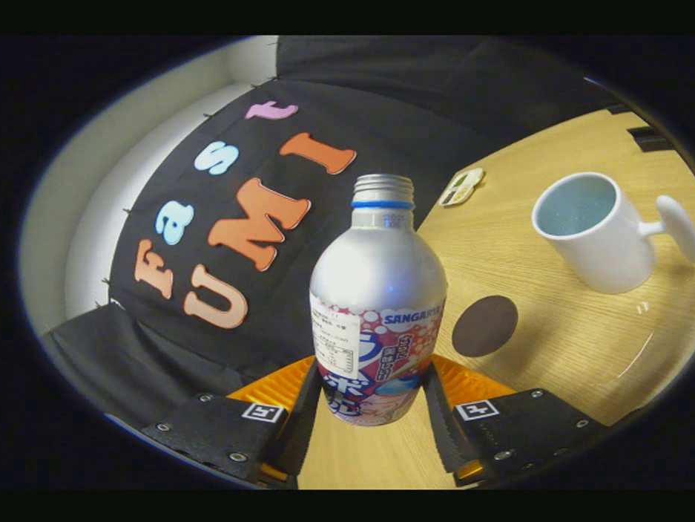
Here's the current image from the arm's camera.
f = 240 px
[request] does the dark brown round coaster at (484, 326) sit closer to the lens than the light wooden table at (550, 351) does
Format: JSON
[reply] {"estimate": false}
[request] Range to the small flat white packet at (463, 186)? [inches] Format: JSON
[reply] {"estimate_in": 17.9}
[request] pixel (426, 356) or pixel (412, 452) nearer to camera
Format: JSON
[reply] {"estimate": "pixel (426, 356)"}
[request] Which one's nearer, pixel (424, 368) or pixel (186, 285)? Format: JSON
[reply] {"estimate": "pixel (424, 368)"}
